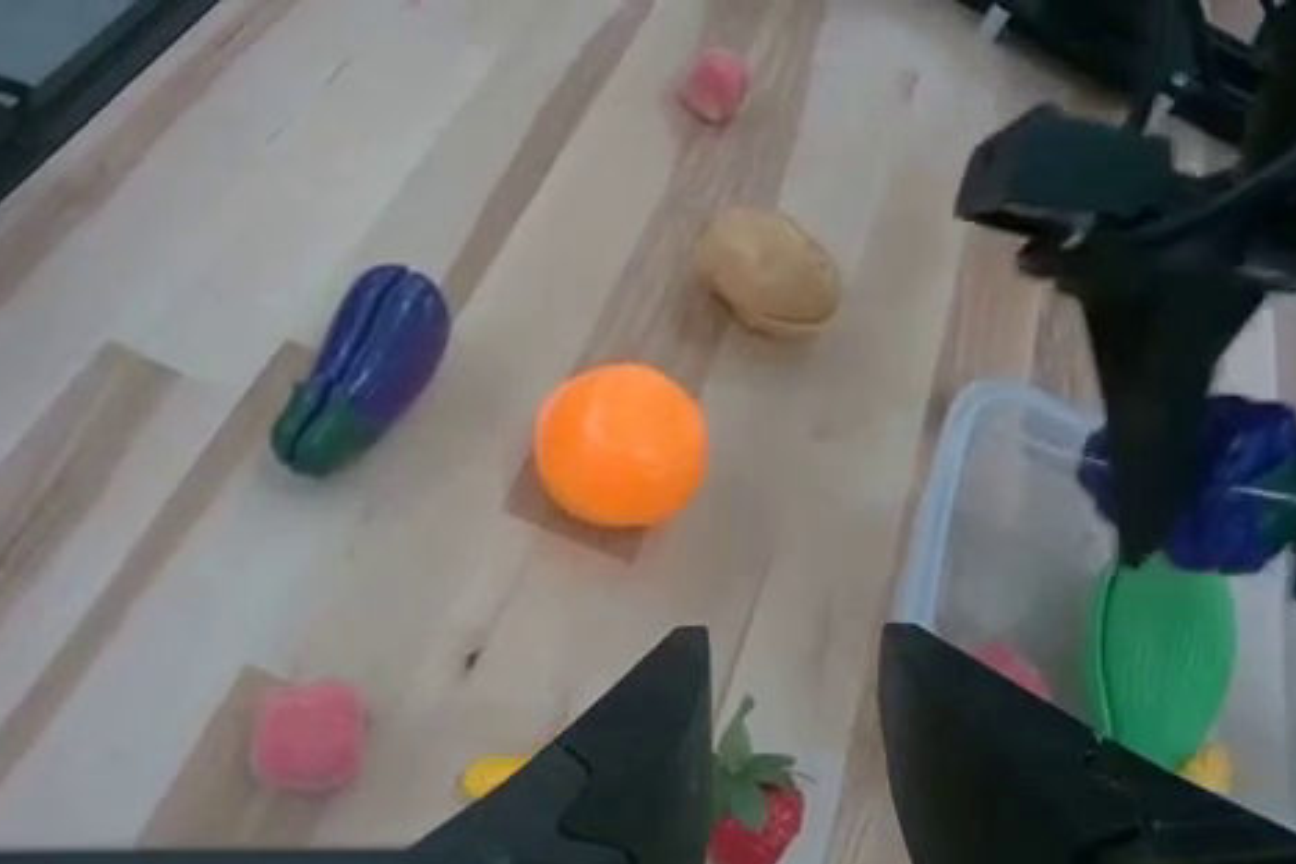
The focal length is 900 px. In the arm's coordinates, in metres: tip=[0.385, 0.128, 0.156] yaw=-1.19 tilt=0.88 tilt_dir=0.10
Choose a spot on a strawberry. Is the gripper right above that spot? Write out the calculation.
Strawberry: at (754, 821)
Where the gripper would land: (561, 831)
Gap right in the picture ≈ 0.048 m
Gap up in the picture ≈ 0.000 m
Picture right, in the arm's axes = (cos(yaw), sin(yaw)) = (cos(-1.19), sin(-1.19)) = (0.372, -0.928)
Picture up, in the arm's axes = (-sin(yaw), cos(yaw)) = (0.928, 0.372)
Move = gap right · picture right + gap up · picture up = 0.048 · (0.372, -0.928) + 0.000 · (0.928, 0.372) = (0.018, -0.045) m
New position = tip + move = (0.385, 0.128) + (0.018, -0.045) = (0.403, 0.083) m
Length of the move = √(0.018² + (-0.045)²) = 0.048 m
Lined up (within 0.02 m)? 0.048 ≥ 0.02, so no
